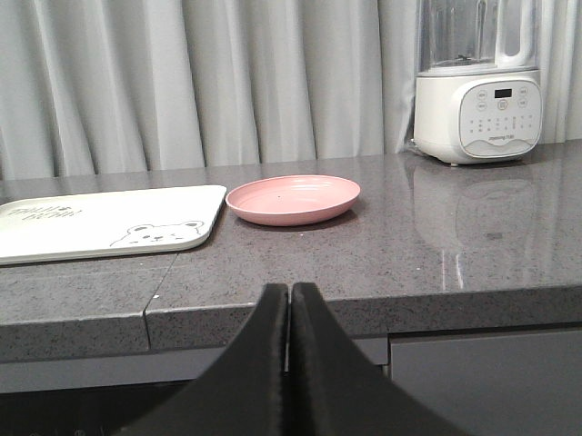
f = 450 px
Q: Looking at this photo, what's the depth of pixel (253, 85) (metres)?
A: 1.004 m.
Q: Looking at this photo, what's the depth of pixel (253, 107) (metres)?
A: 1.018 m.
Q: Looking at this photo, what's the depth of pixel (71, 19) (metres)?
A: 0.964 m.
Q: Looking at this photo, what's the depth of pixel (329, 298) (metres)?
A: 0.422 m.
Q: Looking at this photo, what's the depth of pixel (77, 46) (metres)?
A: 0.982 m.
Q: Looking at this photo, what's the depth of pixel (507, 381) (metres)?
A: 0.459 m.
